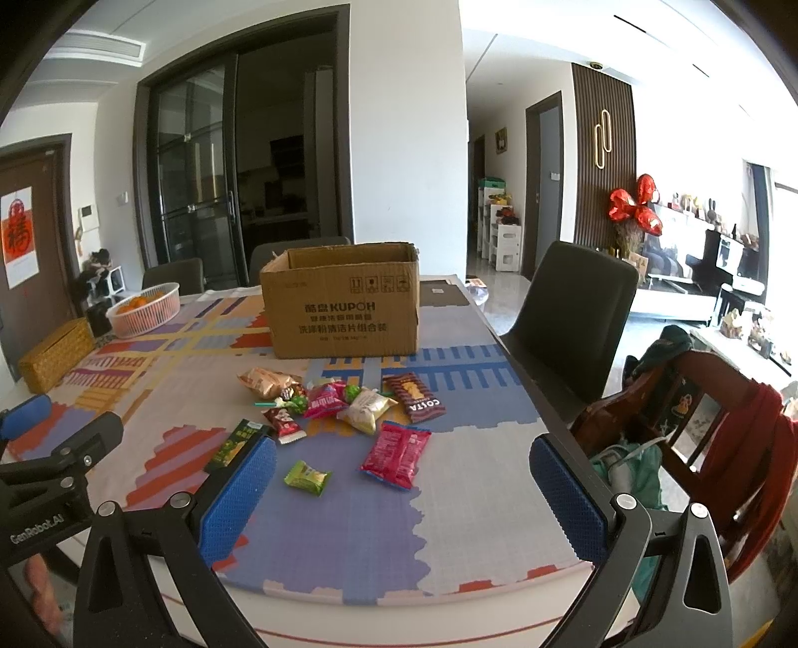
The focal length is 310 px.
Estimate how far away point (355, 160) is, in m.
1.332
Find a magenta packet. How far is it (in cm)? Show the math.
Pixel: (396, 454)
Edge pixels: (373, 445), (417, 461)
Apparent size = sqrt((417 - 373)^2 + (461 - 445)^2) = 47 px
Real size: about 4.6 cm
Depth = focal length * real size / apparent size = 310 * 4.6 / 47 = 30.3 cm
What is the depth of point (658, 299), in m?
2.281
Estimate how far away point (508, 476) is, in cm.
26.6
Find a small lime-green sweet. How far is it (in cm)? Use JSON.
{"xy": [306, 477], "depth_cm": 25.7}
